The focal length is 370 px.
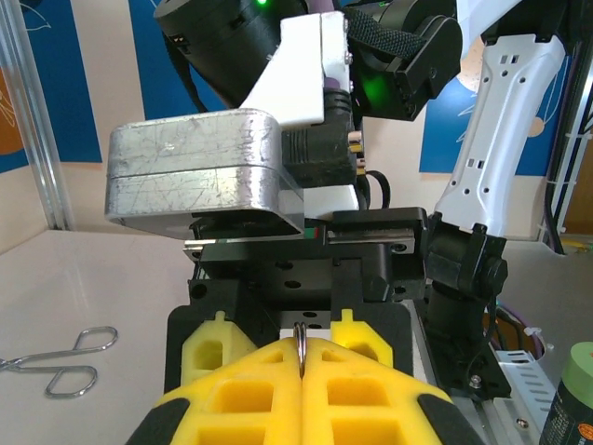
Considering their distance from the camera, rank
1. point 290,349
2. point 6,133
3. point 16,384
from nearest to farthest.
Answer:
point 290,349, point 16,384, point 6,133

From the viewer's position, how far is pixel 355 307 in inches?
4.59

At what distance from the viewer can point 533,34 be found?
33.6 cm

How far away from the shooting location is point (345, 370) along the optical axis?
0.242ft

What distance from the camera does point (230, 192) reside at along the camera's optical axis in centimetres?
7.7

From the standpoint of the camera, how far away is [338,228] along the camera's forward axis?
0.136m

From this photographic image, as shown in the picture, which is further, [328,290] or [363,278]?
[328,290]

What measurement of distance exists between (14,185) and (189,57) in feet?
2.532

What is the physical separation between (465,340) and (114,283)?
501 mm

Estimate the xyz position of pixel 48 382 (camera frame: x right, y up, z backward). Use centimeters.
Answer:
(-26.2, -16.9, -38.4)

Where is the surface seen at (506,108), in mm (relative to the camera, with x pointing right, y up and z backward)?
(203, 110, -349)

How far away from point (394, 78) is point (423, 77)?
0.061 feet

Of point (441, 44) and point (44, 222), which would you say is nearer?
point (441, 44)

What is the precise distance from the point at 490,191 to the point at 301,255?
0.300 metres

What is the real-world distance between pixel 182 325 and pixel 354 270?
62 mm

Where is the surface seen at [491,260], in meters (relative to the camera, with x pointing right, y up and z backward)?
(0.197, -0.038, -0.369)

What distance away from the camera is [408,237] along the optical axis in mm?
130

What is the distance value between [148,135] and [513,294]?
23.07 inches

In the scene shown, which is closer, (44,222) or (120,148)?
(120,148)

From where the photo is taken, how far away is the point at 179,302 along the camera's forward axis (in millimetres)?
520

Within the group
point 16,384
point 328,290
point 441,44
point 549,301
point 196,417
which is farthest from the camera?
point 549,301

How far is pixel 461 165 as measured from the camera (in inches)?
14.93

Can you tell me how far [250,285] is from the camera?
14.5 cm
